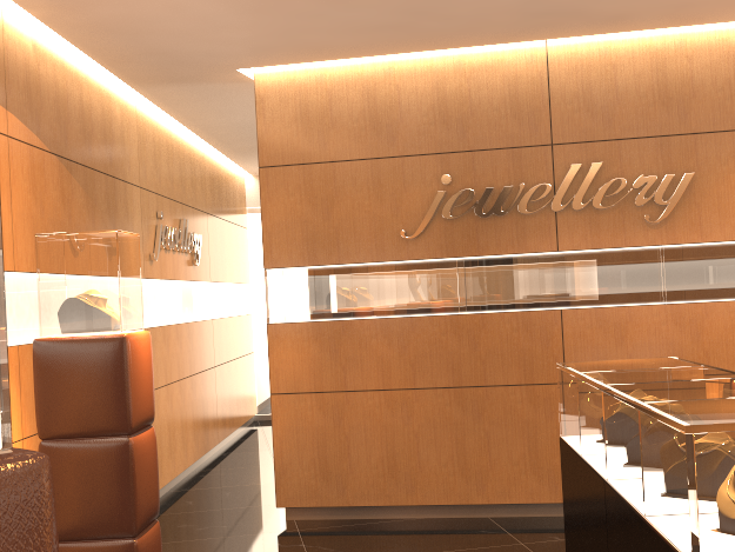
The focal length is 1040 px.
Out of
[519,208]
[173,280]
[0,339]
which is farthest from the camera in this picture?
[173,280]

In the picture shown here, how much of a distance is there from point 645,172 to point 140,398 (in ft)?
12.5

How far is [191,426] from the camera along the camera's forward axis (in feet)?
32.9

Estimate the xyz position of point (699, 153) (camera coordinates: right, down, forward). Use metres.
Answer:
(2.26, -0.83, 7.00)

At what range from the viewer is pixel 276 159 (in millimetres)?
7679

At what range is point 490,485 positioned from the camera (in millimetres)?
7310

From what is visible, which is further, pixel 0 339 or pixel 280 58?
pixel 280 58

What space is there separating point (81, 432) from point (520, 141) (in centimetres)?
371

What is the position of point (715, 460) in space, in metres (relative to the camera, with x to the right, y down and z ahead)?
(0.94, 0.50, 2.78)

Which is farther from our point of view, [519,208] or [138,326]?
[519,208]

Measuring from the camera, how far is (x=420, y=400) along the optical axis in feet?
24.4

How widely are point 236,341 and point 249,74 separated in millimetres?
5469

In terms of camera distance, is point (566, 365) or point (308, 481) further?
point (308, 481)

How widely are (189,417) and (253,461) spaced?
958 mm

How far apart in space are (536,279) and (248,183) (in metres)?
7.56

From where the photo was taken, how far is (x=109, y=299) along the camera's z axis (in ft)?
16.6

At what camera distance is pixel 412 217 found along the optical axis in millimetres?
7450

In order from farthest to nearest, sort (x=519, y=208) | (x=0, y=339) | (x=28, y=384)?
(x=519, y=208), (x=28, y=384), (x=0, y=339)

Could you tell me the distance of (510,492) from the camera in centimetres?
728

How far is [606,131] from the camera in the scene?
7142mm

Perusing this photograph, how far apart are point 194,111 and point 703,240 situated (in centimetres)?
457

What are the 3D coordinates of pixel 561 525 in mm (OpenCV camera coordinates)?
(1308, 1681, 6975)

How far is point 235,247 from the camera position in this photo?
43.1 ft
